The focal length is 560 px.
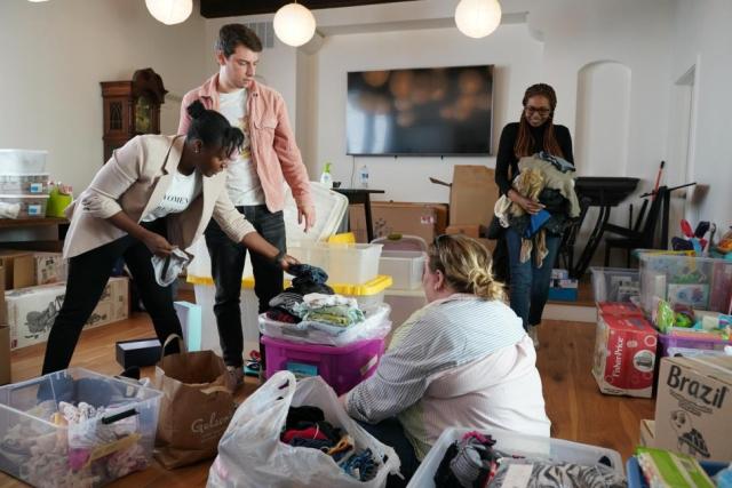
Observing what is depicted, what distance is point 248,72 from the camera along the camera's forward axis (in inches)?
77.9

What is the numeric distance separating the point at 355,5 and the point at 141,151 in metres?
4.07

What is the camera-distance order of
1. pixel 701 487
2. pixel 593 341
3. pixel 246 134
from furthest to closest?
pixel 593 341, pixel 246 134, pixel 701 487

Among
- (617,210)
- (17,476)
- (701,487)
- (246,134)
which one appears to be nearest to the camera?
(701,487)

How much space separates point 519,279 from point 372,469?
149cm

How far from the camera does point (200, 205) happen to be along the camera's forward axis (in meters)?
1.88

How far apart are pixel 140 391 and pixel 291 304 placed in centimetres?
50

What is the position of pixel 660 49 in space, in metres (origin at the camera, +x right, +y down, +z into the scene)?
(2.39, -1.58, 4.50)

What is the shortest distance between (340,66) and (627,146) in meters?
2.78

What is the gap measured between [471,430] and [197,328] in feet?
5.50

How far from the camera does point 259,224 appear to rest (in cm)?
209

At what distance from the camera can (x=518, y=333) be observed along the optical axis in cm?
125

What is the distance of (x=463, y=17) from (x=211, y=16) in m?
2.90

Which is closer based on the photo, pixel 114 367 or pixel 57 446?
pixel 57 446

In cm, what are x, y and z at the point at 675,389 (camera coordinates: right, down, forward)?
(69, 33, 124)

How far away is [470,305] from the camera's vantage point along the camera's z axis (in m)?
1.22

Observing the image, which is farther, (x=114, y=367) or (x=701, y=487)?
(x=114, y=367)

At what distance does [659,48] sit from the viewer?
14.8ft

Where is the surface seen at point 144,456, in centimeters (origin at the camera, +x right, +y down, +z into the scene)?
(-62, 60, 156)

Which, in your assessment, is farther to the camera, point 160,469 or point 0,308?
point 0,308

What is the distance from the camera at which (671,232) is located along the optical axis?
4.28 metres

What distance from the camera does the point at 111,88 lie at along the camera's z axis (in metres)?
4.08

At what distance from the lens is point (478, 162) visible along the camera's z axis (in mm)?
5215
